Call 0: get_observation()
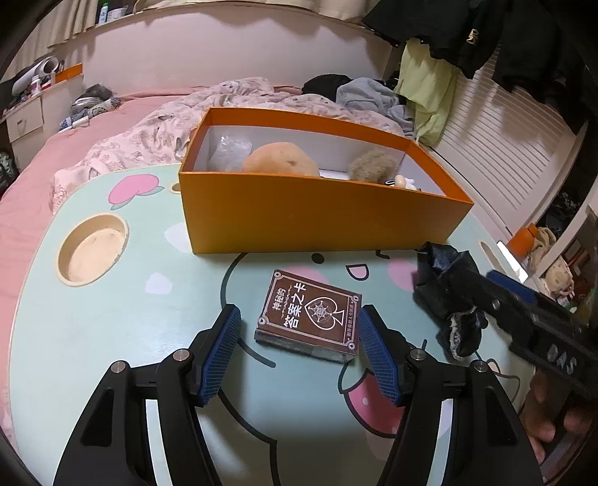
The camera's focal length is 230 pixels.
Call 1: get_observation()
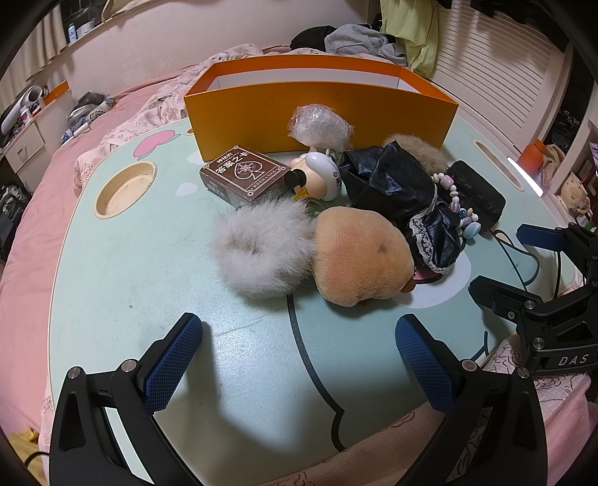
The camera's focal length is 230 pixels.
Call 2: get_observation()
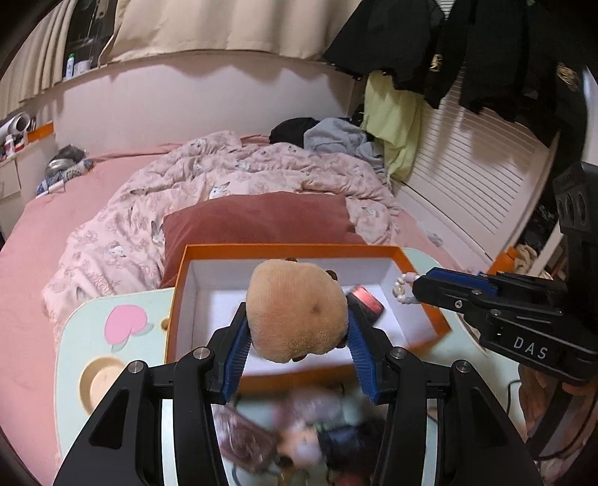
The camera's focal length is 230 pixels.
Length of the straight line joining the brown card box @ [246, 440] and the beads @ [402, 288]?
170 mm

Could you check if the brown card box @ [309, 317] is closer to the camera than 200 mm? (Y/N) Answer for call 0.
Y

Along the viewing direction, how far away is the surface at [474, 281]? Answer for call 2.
124 mm

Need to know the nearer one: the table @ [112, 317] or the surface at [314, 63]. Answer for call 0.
The table @ [112, 317]

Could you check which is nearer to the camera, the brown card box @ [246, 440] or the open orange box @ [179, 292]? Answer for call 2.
The brown card box

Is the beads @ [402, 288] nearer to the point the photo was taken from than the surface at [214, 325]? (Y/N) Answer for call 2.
Y

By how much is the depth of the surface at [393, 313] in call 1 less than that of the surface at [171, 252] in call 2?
174 mm

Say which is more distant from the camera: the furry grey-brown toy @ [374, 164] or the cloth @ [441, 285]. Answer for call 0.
The furry grey-brown toy

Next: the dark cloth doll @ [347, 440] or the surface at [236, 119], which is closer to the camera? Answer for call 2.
The dark cloth doll @ [347, 440]

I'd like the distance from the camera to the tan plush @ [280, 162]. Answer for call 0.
141 mm

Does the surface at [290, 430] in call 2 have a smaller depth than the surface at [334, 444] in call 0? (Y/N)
N

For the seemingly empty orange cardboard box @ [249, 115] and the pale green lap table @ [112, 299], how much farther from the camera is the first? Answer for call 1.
35 mm

